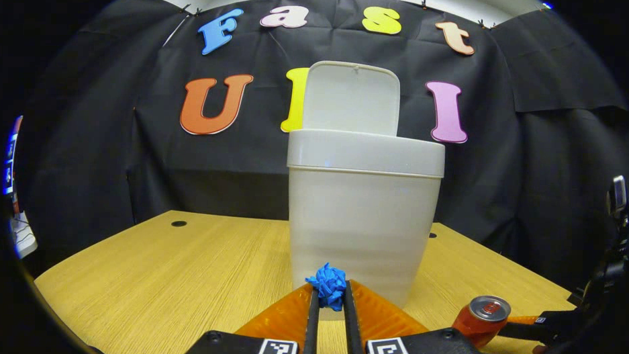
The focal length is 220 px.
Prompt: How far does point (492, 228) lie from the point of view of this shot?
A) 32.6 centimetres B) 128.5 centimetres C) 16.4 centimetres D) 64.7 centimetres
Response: D) 64.7 centimetres

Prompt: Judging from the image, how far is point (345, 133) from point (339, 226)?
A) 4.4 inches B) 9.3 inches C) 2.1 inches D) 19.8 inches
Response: A) 4.4 inches

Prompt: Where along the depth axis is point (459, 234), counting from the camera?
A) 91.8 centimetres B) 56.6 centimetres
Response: B) 56.6 centimetres

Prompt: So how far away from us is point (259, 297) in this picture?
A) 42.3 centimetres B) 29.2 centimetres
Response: B) 29.2 centimetres

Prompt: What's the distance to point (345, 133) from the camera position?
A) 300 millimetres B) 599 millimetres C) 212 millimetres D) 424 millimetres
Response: C) 212 millimetres

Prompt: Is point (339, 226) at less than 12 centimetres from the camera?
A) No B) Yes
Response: A) No

